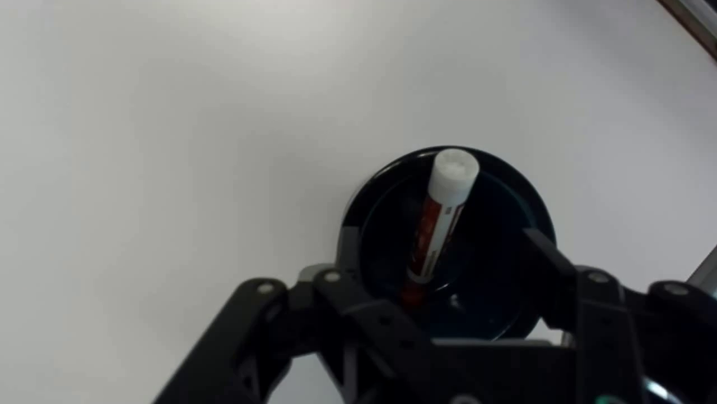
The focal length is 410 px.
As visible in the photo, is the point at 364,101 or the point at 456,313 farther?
the point at 364,101

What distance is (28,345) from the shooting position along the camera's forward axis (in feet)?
0.854

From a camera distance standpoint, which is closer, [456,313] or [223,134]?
[456,313]

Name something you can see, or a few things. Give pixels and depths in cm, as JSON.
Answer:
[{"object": "marker", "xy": [438, 224], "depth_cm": 18.3}]

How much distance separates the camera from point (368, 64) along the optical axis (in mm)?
266

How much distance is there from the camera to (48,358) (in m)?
0.261

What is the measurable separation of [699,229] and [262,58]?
32.1cm

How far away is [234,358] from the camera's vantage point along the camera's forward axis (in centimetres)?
8.8

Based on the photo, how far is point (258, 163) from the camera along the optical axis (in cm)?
26.2

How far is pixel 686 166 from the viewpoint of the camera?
28.7 centimetres

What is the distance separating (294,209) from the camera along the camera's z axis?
265mm

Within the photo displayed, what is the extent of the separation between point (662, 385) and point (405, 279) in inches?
5.19

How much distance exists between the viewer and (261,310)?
104 mm

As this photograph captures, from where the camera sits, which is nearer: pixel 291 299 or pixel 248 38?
pixel 291 299

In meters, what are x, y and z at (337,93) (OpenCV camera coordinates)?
(-0.015, -0.071, 0.265)

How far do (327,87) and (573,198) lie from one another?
0.182 meters

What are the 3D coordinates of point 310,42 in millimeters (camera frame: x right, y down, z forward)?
(-32, -103, 262)

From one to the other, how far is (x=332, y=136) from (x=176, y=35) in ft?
0.375
